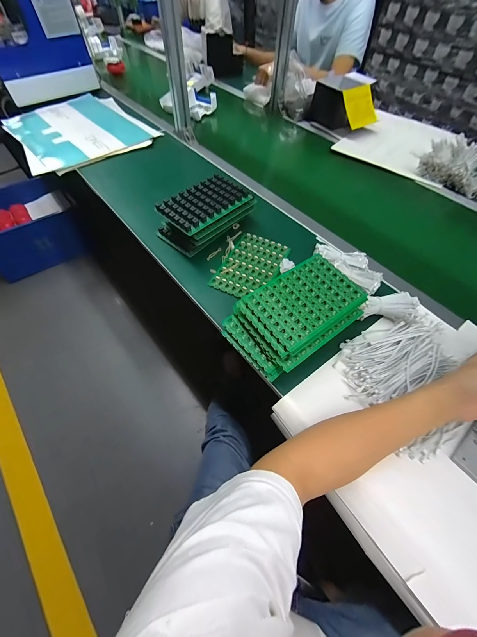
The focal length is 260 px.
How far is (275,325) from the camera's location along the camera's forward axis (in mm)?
423

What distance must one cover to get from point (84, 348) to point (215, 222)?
1.046m

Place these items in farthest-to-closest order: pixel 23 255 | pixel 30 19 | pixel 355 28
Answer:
pixel 23 255
pixel 355 28
pixel 30 19

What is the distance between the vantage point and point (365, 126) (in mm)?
963

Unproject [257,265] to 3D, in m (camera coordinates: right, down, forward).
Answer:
(0.042, -0.119, 0.588)

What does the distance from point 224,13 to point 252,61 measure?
0.570m

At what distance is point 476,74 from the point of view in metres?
1.370

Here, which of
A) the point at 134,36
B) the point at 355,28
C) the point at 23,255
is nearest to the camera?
the point at 355,28

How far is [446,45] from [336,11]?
84.4cm

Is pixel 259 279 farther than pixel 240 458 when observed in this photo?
No

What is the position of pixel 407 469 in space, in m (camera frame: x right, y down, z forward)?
(0.249, 0.222, 0.386)

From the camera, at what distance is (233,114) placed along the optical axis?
4.079ft

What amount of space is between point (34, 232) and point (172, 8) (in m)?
1.121

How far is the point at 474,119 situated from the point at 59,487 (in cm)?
275.1

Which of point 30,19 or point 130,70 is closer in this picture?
point 30,19

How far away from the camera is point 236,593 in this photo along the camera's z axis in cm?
16.2

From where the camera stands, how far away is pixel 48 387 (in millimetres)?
1151

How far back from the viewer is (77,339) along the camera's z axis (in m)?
1.294

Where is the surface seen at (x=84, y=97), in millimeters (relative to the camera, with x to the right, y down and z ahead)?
(-602, -864, 1028)

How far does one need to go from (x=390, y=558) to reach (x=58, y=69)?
157.9 cm

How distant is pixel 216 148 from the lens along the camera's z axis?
43.00 inches

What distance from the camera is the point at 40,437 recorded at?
1.035m

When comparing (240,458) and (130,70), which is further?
(130,70)
